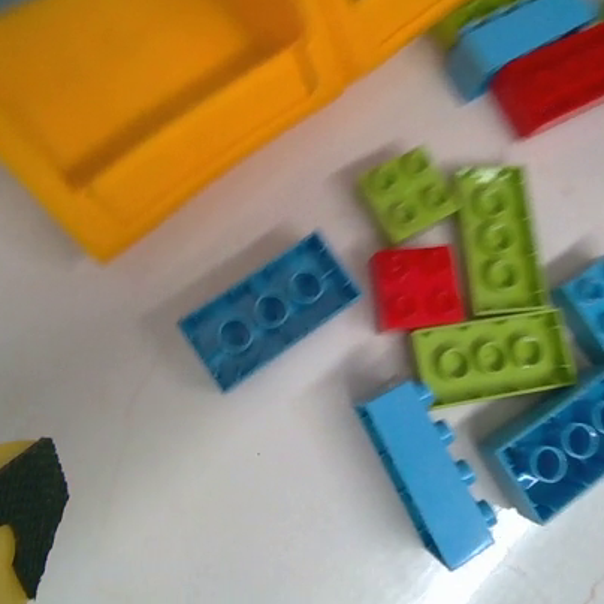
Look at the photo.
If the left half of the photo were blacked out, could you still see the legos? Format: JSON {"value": "yes"}
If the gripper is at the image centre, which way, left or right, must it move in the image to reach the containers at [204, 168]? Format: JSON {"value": "left"}
